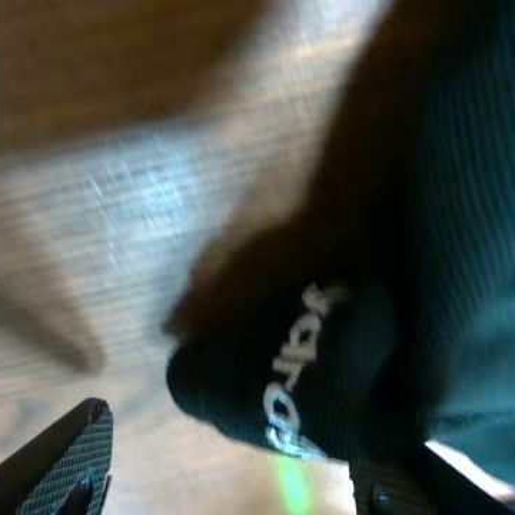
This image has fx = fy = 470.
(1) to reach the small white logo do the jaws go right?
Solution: yes
